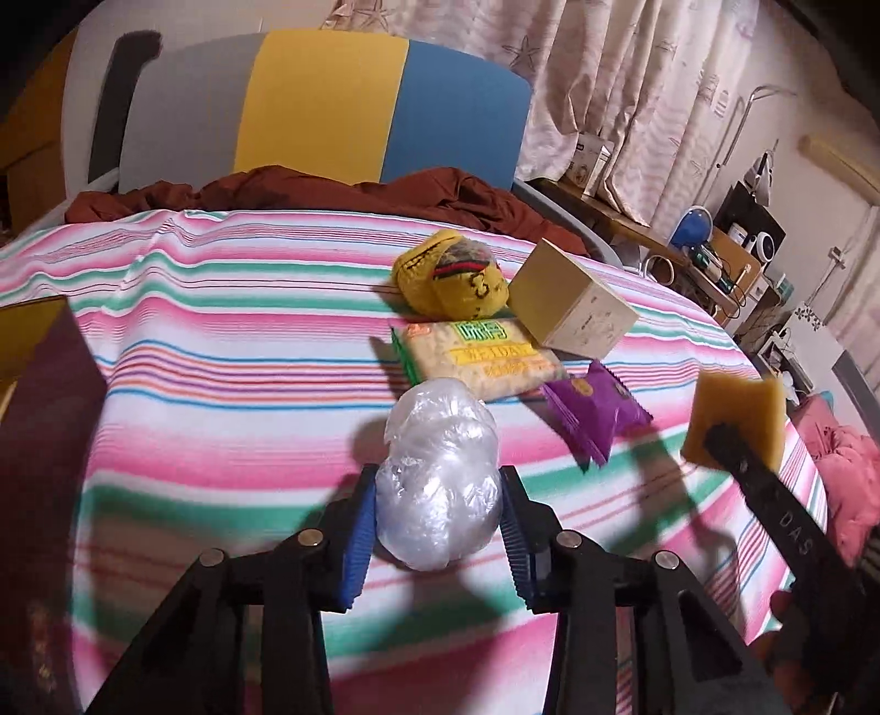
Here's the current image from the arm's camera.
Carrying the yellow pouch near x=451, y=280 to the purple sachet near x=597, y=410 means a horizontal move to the right in the frame.
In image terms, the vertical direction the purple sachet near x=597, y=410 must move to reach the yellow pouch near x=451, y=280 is up.
